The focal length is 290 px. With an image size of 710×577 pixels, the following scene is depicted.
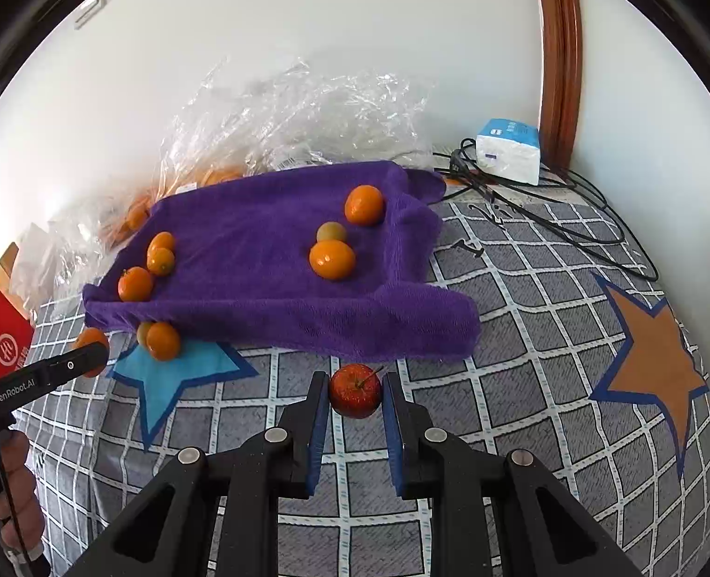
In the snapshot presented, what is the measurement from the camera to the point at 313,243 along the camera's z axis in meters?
0.259

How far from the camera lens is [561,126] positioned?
0.358 metres

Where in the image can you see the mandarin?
(90,340)

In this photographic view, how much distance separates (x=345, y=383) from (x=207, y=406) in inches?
4.87

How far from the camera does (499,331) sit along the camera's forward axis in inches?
6.80

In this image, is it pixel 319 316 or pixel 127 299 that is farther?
pixel 127 299

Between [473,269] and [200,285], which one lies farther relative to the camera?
[200,285]

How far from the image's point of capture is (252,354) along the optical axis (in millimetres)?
194

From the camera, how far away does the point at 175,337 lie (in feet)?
0.636

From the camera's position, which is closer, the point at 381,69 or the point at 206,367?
the point at 206,367

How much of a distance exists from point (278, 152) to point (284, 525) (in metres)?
0.393

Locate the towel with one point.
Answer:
[266, 252]

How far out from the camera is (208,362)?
0.634 ft

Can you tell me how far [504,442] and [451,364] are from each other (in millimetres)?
60

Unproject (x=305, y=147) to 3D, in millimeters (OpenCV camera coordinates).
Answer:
(-64, -183, 337)

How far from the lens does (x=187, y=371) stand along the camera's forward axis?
0.622 ft

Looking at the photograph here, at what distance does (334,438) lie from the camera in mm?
147

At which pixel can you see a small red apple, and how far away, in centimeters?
(355,395), 10.5 centimeters

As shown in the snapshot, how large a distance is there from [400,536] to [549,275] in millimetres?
220

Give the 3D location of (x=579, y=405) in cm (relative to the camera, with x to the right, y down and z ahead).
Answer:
(13.9, 6.9, 12.5)

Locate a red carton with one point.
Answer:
[4,336]
